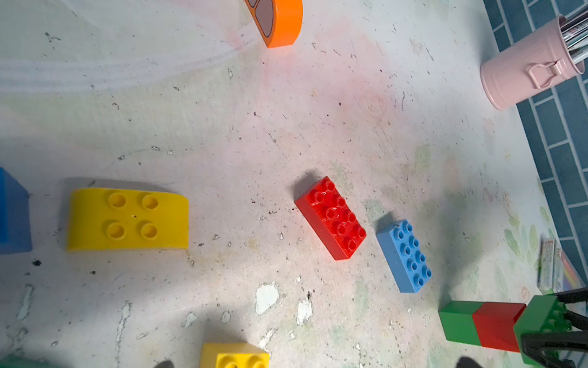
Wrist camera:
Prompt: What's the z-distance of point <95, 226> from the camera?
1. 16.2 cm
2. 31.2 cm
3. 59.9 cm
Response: 1

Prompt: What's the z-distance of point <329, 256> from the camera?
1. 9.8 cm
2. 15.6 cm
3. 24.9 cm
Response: 3

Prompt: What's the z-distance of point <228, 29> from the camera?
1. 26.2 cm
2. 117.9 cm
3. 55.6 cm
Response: 1

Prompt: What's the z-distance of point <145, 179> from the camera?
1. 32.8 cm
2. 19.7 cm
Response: 2

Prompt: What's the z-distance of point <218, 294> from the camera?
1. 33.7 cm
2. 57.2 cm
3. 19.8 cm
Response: 3

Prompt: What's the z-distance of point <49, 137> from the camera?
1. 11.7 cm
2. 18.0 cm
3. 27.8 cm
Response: 2

